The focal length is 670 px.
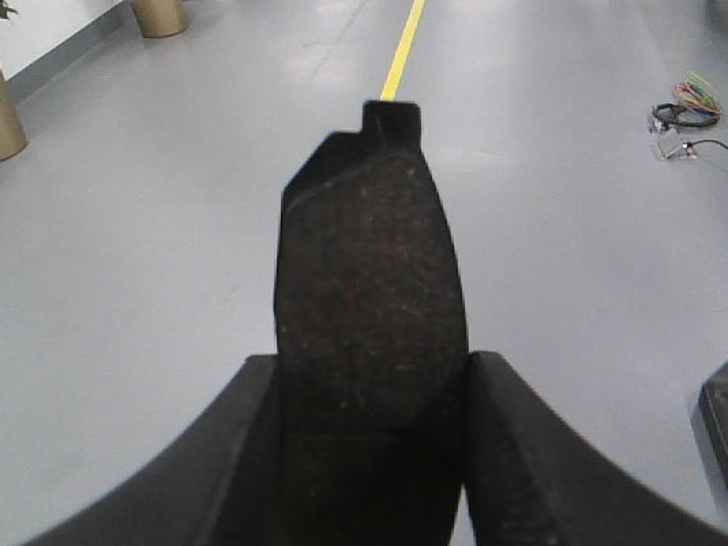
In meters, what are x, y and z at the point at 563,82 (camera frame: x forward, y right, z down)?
(2.503, 0.754, -0.722)

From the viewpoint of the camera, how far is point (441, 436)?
0.13 metres

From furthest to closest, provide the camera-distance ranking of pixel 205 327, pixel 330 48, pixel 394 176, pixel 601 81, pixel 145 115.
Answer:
pixel 330 48 > pixel 145 115 > pixel 601 81 > pixel 205 327 > pixel 394 176

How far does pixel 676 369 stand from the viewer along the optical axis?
1.39 meters

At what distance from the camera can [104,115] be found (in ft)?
9.15

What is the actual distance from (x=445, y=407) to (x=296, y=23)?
354.6cm

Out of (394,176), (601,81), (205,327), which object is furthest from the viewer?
(601,81)

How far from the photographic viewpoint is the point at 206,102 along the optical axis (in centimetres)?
275.1

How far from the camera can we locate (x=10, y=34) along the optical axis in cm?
293.4

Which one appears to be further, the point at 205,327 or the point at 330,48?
the point at 330,48

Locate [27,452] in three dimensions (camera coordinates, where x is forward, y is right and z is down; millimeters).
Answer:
(1428, -692, 370)

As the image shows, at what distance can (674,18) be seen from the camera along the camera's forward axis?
9.369ft

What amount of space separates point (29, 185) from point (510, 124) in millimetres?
1693

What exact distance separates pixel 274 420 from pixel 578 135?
2.24 m

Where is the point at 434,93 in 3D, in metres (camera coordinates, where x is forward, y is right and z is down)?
(2.572, 0.272, -0.700)

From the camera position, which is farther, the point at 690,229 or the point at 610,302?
the point at 690,229

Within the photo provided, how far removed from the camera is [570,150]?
211.8 centimetres

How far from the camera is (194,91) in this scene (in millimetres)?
2859

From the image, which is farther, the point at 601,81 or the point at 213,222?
the point at 601,81

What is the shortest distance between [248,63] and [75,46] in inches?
38.66

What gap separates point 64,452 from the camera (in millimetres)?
1414

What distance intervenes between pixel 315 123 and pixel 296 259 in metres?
2.41

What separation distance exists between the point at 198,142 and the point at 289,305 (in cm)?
247.5
